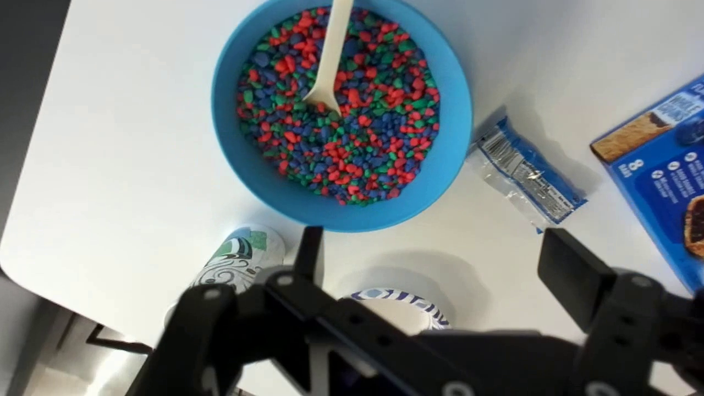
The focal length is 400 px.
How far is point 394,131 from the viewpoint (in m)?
0.31

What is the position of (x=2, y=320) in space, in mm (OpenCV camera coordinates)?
(-864, 298, 991)

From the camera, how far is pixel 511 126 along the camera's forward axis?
0.33 metres

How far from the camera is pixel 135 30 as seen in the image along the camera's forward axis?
12.44 inches

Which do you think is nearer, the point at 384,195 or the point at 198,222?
the point at 384,195

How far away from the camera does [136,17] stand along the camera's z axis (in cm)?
31.0

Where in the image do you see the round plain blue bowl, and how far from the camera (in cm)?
(455, 121), 27.9 cm

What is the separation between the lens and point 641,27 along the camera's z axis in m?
0.28

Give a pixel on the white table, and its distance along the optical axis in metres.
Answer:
(143,143), 0.370 metres

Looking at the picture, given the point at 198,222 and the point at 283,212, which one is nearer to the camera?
the point at 283,212

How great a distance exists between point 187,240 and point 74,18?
0.22 m

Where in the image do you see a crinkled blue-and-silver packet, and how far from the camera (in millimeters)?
(528, 171), 328 millimeters

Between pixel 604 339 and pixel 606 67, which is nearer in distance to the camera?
pixel 604 339

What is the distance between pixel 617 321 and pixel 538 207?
0.27 meters

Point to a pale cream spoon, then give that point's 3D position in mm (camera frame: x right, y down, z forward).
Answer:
(333,53), at (-13, -91, 251)

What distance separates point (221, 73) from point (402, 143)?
0.454 ft

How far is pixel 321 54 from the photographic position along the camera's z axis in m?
0.27

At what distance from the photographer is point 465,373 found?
7.4 cm

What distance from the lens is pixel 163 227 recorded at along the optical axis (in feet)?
1.39

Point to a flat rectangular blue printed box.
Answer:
(654,181)

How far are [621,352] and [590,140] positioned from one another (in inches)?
11.69

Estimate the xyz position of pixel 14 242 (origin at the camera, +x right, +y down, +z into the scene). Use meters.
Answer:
(-0.382, 0.048, 0.453)
